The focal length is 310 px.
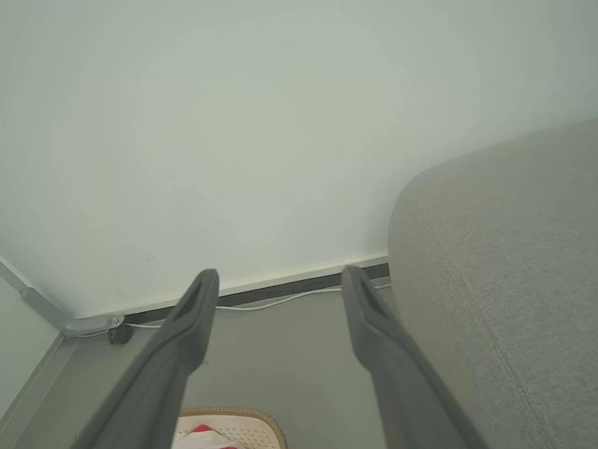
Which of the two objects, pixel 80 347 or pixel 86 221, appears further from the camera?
pixel 80 347

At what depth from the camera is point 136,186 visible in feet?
2.093

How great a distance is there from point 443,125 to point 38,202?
867 mm

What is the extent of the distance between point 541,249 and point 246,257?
1.950 feet

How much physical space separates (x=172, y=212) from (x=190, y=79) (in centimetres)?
28.6

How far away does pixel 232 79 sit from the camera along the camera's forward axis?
53.0cm

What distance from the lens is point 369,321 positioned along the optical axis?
82 millimetres

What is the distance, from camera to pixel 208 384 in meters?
0.652

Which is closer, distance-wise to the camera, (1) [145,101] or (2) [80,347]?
(1) [145,101]

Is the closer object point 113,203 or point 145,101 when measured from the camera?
point 145,101

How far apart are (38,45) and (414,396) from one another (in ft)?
2.335

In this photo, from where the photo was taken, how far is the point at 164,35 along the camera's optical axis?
489 millimetres

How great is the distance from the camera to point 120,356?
31.33 inches

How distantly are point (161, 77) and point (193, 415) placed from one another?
56.0cm

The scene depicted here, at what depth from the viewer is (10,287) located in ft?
2.409

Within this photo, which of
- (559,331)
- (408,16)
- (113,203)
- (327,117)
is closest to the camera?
(559,331)

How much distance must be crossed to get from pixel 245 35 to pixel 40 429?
3.264 ft

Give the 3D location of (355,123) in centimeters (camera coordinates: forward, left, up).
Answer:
(57.6, -10.0, 18.2)

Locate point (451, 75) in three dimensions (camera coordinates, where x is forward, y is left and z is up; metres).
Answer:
(0.536, -0.249, 0.243)

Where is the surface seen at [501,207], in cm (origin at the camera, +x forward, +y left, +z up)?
(32.9, -20.6, 1.7)

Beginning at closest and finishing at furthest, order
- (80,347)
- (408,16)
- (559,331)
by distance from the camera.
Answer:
(559,331) → (408,16) → (80,347)

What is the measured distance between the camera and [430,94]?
21.72 inches

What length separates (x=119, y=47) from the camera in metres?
0.495
